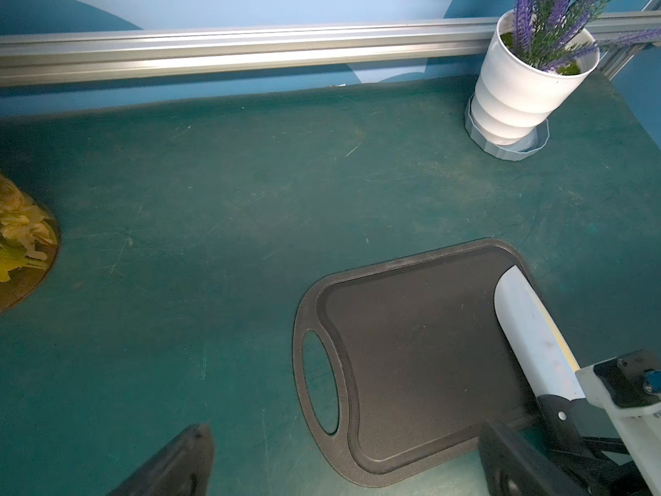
Query: Can you tell how far the rail at (213,48) is from the camera? (Unit: m) Tell me briefly.
Result: I'd estimate 0.353 m.
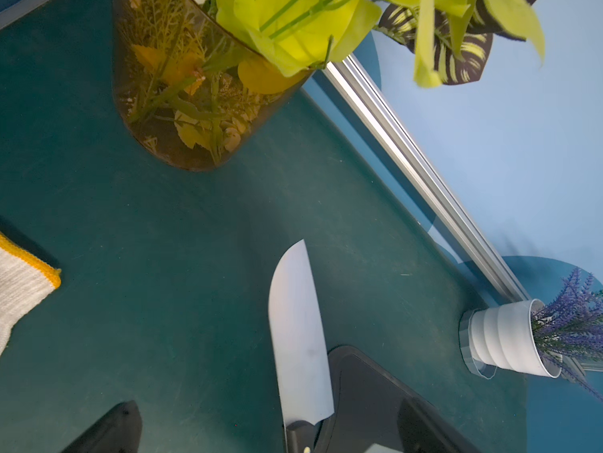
Query: Can you tell how far the amber vase at (182,95) is from the camera? (Unit: m) Tell me briefly.
Result: I'd estimate 0.220 m.
